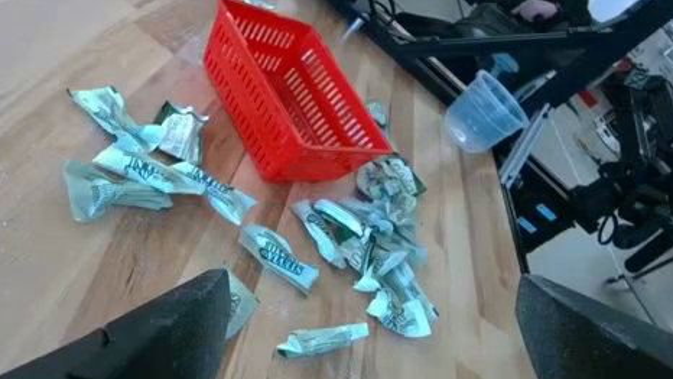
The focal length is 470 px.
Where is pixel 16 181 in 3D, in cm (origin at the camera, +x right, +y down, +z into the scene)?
(-15.8, -0.4, 23.0)

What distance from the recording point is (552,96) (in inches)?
28.37

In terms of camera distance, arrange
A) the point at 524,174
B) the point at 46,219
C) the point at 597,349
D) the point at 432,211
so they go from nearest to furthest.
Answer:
the point at 597,349, the point at 46,219, the point at 432,211, the point at 524,174

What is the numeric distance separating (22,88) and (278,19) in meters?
0.21

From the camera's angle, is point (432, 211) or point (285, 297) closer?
point (285, 297)

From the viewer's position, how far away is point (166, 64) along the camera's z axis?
36.1cm

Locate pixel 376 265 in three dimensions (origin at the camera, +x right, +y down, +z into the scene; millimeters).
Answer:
(31, 59, 357)

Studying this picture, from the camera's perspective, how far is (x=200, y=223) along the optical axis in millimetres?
288

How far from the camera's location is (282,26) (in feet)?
1.38

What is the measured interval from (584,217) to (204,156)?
0.74 m

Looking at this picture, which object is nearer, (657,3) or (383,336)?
(383,336)

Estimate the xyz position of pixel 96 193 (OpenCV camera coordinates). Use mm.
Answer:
(-125, 2, 243)

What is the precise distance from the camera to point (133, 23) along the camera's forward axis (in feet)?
1.19

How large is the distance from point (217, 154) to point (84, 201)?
0.11m

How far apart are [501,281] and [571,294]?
1.452 feet

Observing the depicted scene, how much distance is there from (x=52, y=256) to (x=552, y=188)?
804 millimetres

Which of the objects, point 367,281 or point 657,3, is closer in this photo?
point 367,281

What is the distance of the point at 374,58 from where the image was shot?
2.218 feet

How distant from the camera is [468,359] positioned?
1.253 feet

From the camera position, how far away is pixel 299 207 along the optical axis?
0.35 metres

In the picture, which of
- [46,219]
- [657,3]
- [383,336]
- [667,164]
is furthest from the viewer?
[667,164]

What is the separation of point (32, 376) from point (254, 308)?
0.22m

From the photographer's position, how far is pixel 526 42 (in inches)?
27.98
